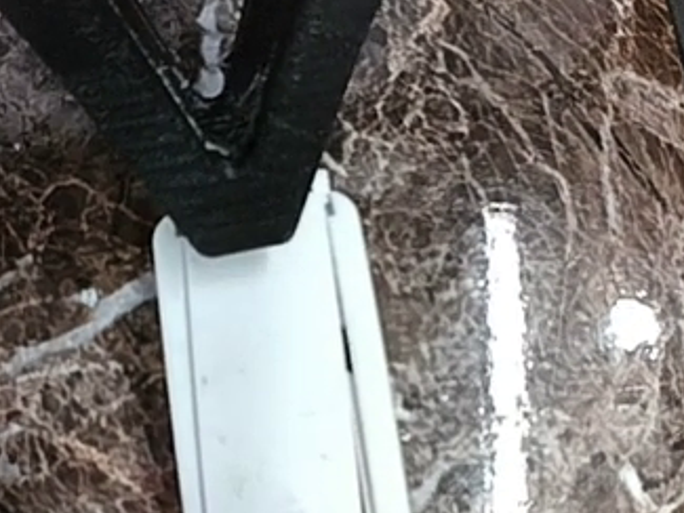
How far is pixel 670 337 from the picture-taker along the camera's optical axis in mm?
143

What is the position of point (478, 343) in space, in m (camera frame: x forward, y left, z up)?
(0.138, -0.027, -0.017)

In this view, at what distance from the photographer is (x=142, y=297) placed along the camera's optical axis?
0.135 meters

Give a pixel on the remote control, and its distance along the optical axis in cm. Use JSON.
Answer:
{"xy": [287, 417], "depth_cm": 10.8}

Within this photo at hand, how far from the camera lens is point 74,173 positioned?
14.2 centimetres

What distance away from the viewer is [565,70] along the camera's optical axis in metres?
0.161

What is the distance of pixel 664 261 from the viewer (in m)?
0.148

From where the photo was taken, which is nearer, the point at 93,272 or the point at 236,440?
the point at 236,440

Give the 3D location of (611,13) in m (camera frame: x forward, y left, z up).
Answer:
(0.168, -0.069, 0.061)

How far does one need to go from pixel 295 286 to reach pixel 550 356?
5.7 centimetres

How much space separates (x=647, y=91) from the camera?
0.530ft

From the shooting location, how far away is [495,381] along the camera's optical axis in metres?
0.136

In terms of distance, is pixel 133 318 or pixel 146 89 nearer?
pixel 146 89

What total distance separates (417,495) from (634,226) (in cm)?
7.4

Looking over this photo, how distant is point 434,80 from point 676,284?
6.9 centimetres

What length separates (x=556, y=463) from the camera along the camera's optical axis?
5.21 inches

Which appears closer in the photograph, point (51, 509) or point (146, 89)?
point (146, 89)

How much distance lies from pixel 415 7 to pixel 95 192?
0.084 metres
